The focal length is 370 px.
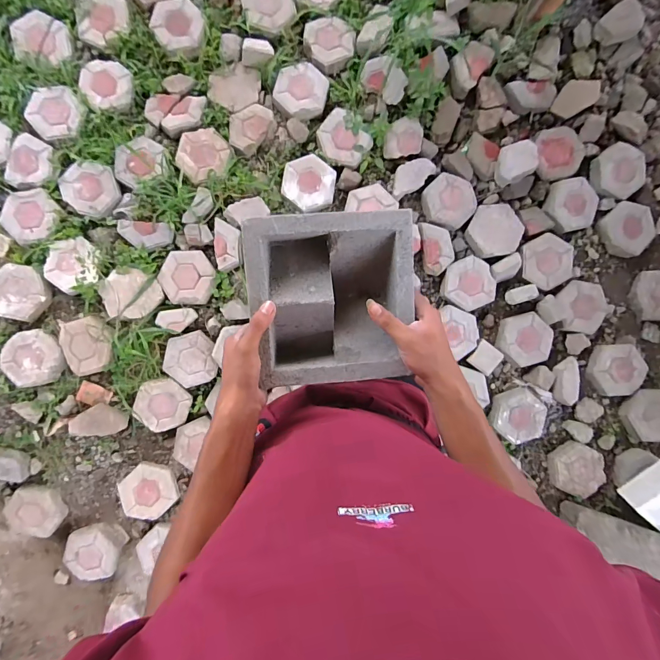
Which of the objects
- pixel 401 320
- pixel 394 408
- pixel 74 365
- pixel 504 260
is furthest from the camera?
pixel 504 260

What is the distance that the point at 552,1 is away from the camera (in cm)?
133.6

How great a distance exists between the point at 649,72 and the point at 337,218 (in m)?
1.898

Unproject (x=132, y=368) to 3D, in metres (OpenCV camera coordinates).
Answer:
(-0.735, 0.143, 1.348)

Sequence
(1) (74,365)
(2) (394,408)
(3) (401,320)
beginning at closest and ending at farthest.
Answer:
(3) (401,320) → (2) (394,408) → (1) (74,365)

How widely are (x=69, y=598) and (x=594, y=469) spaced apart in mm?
2260

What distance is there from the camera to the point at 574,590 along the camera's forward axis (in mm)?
197

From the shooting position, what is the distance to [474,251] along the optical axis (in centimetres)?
148.1

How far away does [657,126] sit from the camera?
1533 mm

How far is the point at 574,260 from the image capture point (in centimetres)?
155.9

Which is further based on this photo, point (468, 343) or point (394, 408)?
point (468, 343)

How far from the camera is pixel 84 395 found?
138.3 cm

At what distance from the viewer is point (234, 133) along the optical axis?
1436mm

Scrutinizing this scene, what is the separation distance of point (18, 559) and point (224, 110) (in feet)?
6.480

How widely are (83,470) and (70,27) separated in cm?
170.6

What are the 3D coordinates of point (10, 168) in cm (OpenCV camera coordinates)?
(-119.8, -60.3, 136.6)

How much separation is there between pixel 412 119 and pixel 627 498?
180.4cm

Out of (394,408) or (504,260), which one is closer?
(394,408)

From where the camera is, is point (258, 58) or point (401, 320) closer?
point (401, 320)

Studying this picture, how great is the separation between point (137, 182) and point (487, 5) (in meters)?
1.465

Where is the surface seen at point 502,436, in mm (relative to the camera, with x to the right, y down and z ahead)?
(696, 432, 1505)

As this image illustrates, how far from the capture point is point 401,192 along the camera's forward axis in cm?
145.1

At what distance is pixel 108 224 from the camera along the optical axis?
55.14 inches
